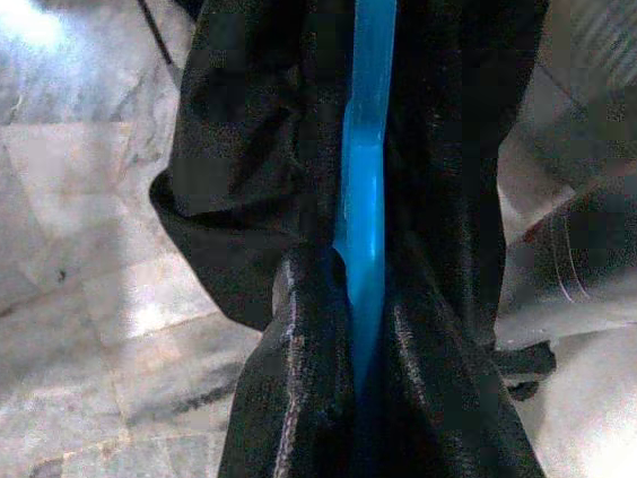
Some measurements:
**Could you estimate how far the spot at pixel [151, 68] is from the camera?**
45.7 inches

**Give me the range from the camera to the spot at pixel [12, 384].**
30.7 inches

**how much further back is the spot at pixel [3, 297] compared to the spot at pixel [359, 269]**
31.0 inches

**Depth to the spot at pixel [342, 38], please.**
3.7 inches

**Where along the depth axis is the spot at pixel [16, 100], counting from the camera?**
44.4 inches

